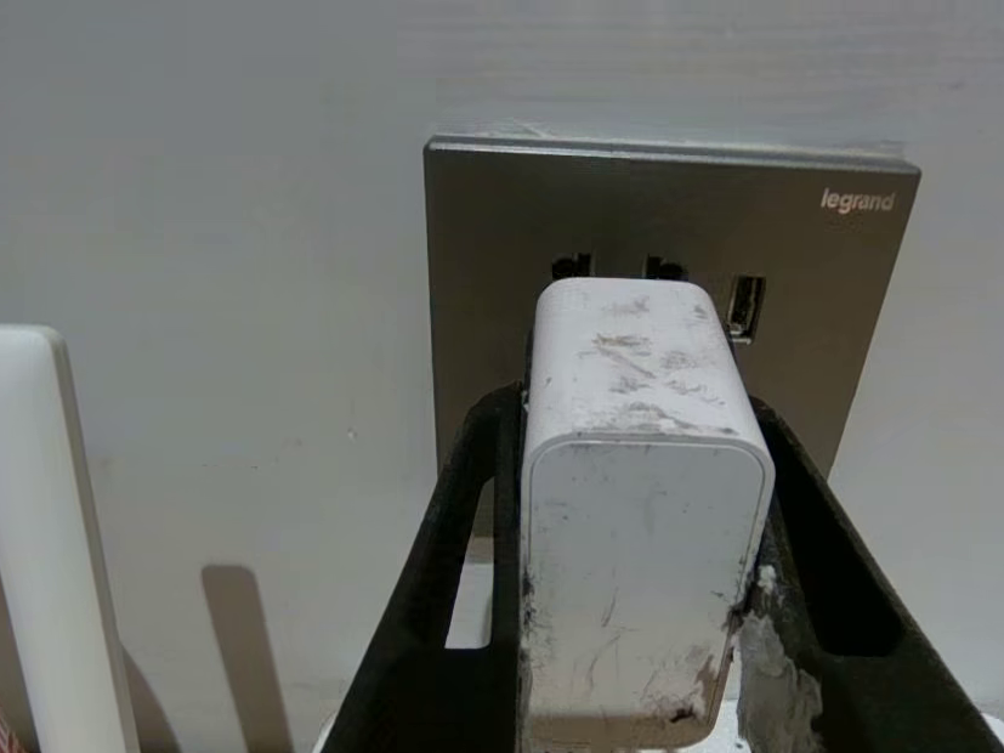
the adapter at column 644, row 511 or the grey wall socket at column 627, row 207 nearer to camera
The adapter.

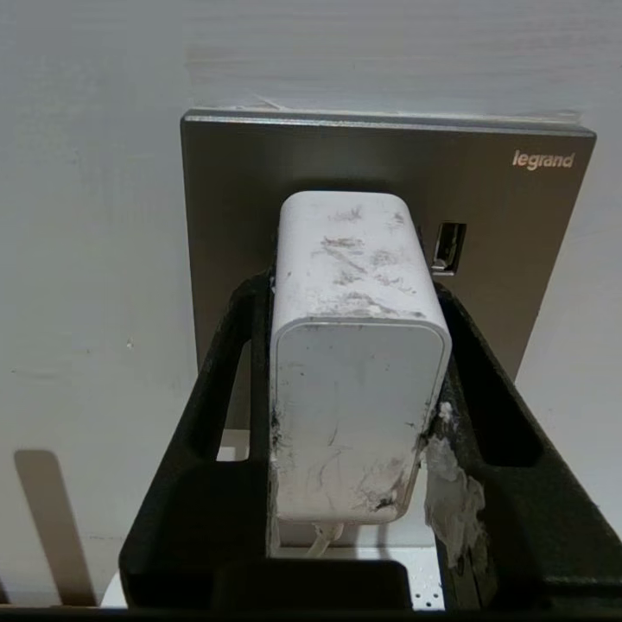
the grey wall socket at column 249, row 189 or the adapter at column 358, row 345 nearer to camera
The adapter.

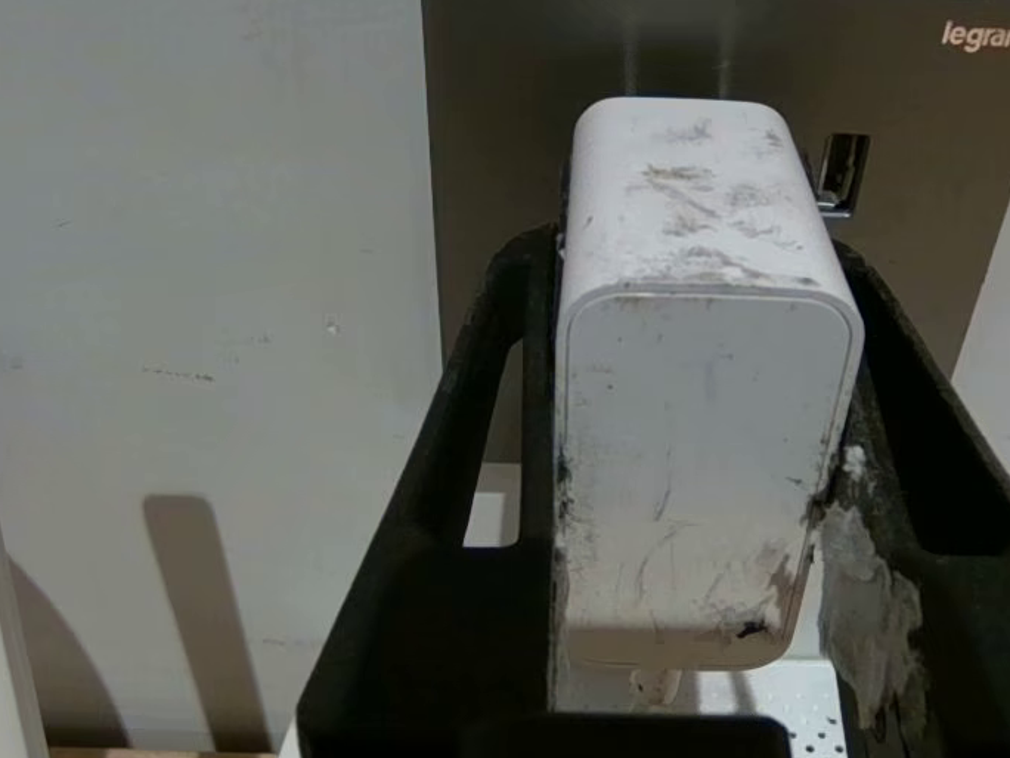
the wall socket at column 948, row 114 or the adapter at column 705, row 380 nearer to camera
The adapter.

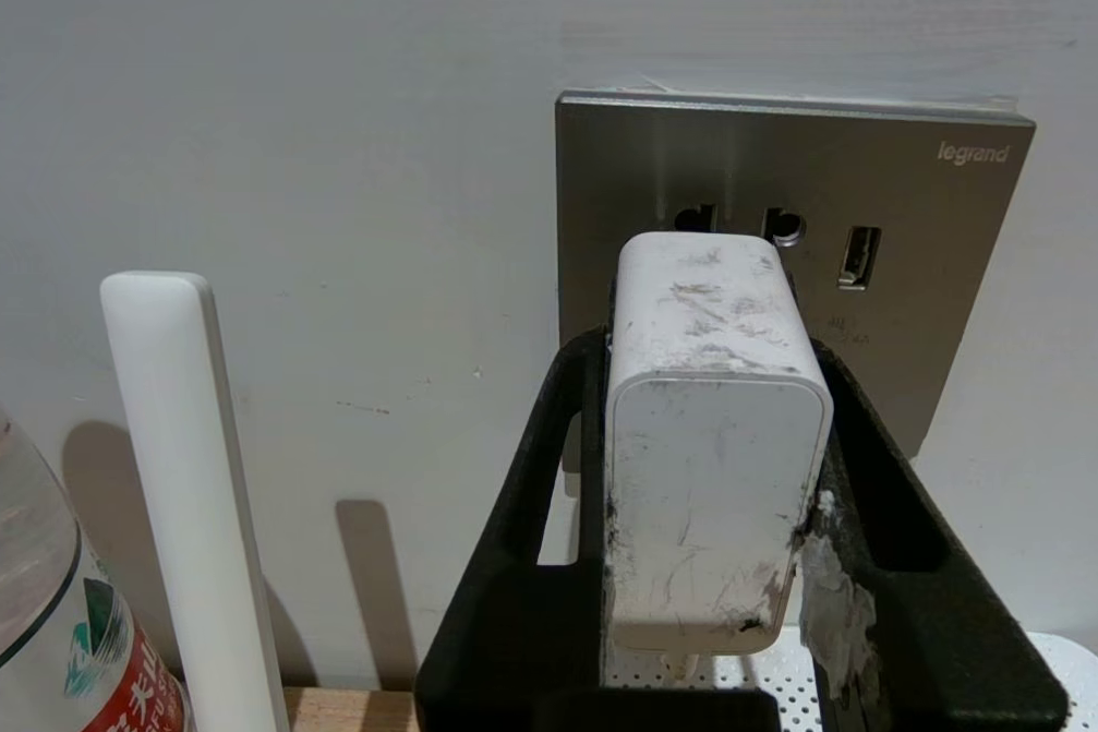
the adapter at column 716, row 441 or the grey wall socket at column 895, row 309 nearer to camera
The adapter.

